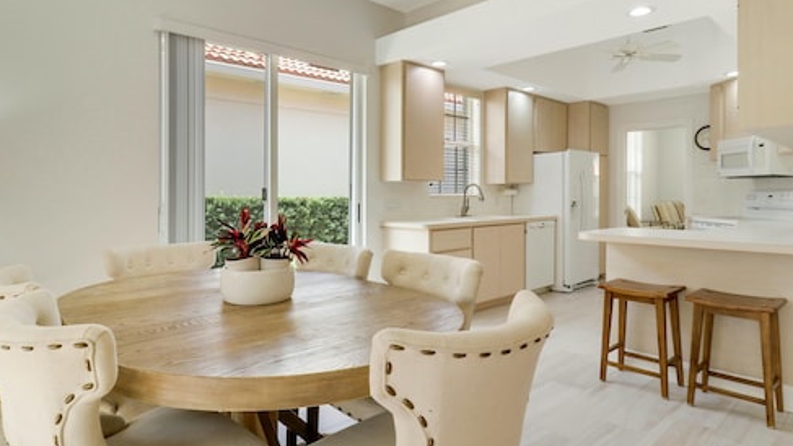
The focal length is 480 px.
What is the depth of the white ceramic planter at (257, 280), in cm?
170.0
